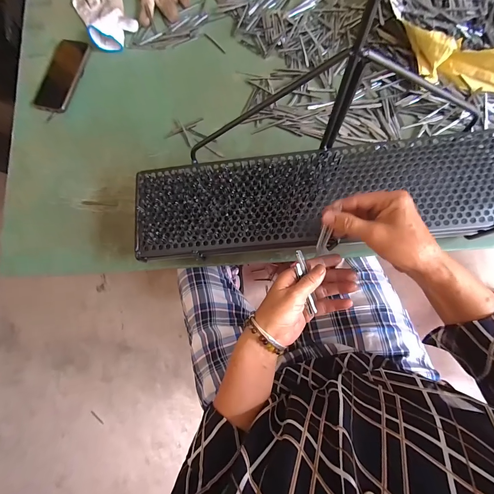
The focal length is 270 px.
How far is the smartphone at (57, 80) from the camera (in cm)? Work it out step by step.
Edges: (77, 41), (47, 110)
True span parallel to the image plane ≈ 16.0 cm
Apparent span = √((77 - 47)² + (110 - 41)²) = 75 px
Distance from the camera = focal length · true span / apparent span = 270 · 16.0 / 75 = 57.6 cm
